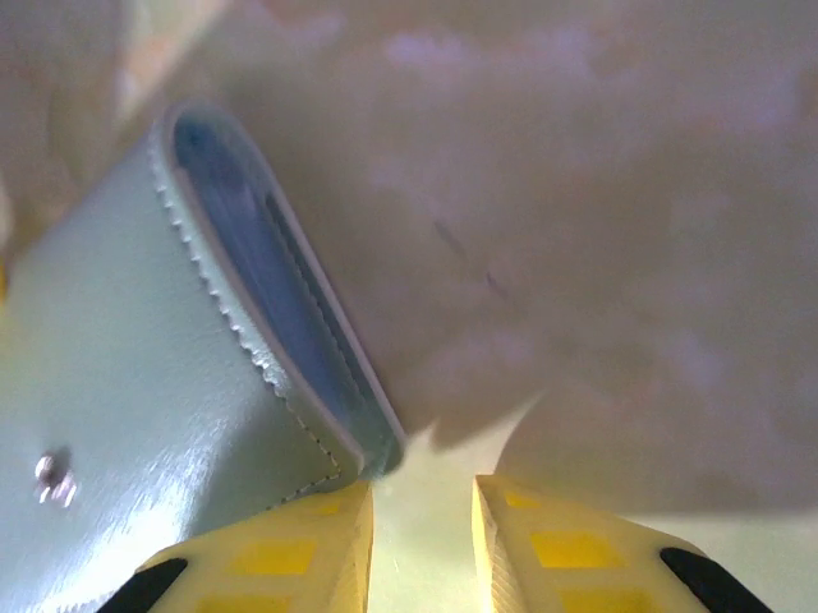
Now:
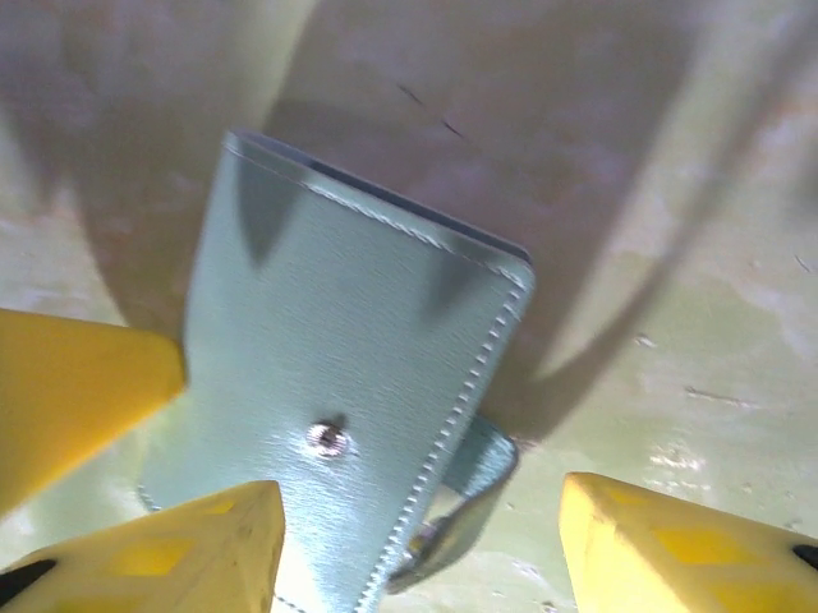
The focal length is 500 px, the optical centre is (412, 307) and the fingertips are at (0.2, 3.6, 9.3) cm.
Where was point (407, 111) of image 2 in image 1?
[442, 256]
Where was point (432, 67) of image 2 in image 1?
[480, 207]
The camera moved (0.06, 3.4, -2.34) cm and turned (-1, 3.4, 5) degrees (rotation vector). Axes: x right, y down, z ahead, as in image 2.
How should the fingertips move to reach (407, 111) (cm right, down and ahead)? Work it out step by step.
In image 1: (442, 256)
Lens distortion: small
Without the rotation = (442, 256) rotated by (1, -3.4, -5) degrees = (407, 246)
Shift in y = 246 − 111 = 135 px
Pixels from centre = 246 − 307 = -61 px
Depth = (focal length × move down − pixels from centre × move ahead) / shift = (500 × 3.4 − (-61) × (-2.34)) / 135 = (1700 − 142.74) / 135 = 1557.26 / 135 = 11.5 cm
Right of the camera = (x − centre x) × depth / focal length = (407 − 412) × 11.5 / 500 = -0.1 cm
Down from the camera = (y − centre y) × depth / focal length = (111 − 307) × 11.5 / 500 = -4.5 cm
From the fingertips = (right, down, depth) − fingertips = (-0.1, -4.5, 11.5) − (0.2, 3.6, 9.3) = (-0.3, -8.1, 2.2) cm
If I closed now, would that point be between the fingertips? no
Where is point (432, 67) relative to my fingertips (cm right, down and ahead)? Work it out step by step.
In image 1: (480, 207)
Lens distortion: small
Without the rotation = (480, 207) rotated by (1, -3.4, -5) degrees = (441, 194)
Shift in y = 194 − 67 = 127 px
Pixels from centre = 194 − 307 = -113 px
Depth = (focal length × move down − pixels from centre × move ahead) / shift = (500 × 3.4 − (-113) × (-2.34)) / 127 = (1700 − 264.42) / 127 = 1435.58 / 127 = 11.3 cm
Right of the camera = (x − centre x) × depth / focal length = (432 − 412) × 11.3 / 500 = 0.5 cm
Down from the camera = (y − centre y) × depth / focal length = (67 − 307) × 11.3 / 500 = -5.4 cm
From the fingertips = (right, down, depth) − fingertips = (0.5, -5.4, 11.3) − (0.2, 3.6, 9.3) = (0.3, -9.0, 2.0) cm
If I closed now, would that point be between the fingertips? no
